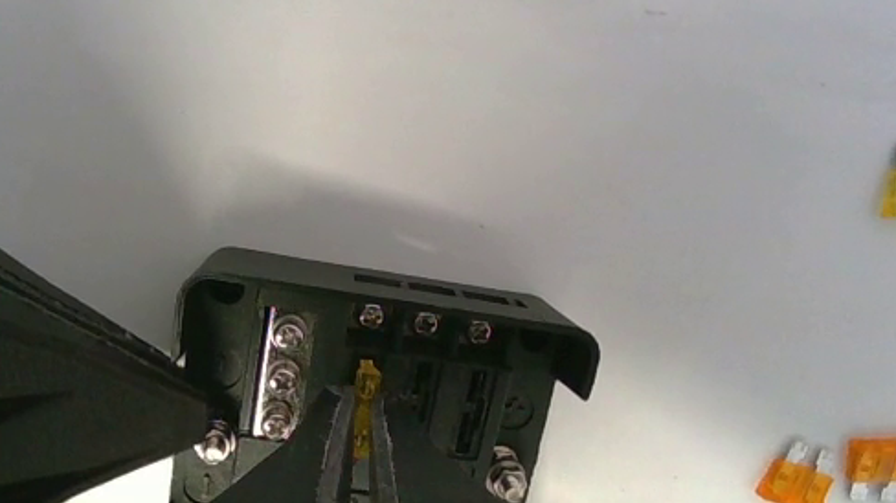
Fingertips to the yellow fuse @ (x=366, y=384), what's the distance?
0.3 inches
